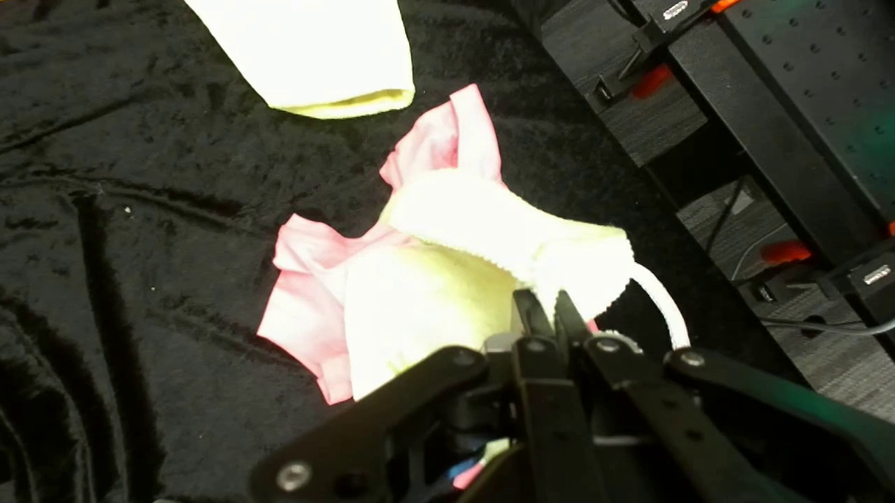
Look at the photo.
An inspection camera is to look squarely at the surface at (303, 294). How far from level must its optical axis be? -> 82 degrees
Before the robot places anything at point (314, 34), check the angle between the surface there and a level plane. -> 2 degrees
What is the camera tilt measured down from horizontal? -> 83 degrees
